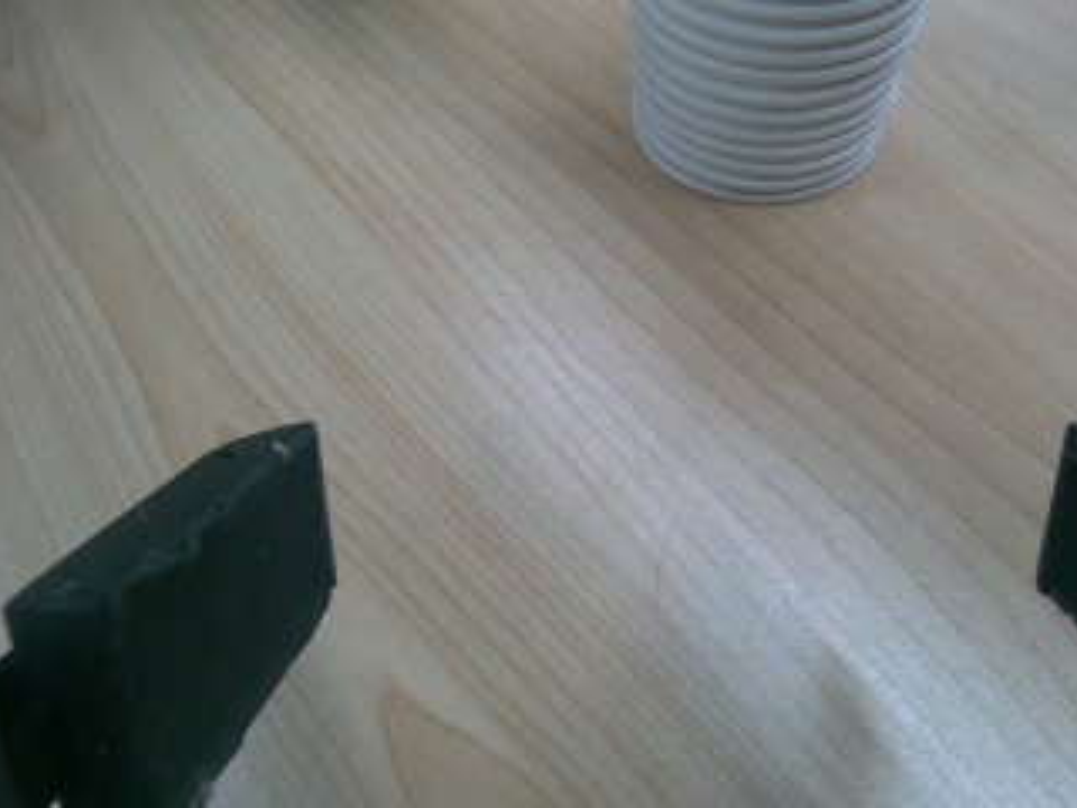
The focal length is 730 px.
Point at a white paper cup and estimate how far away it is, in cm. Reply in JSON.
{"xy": [765, 75], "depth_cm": 16.4}
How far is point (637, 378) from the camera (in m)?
0.171
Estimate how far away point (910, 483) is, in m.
0.156
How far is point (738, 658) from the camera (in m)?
0.139
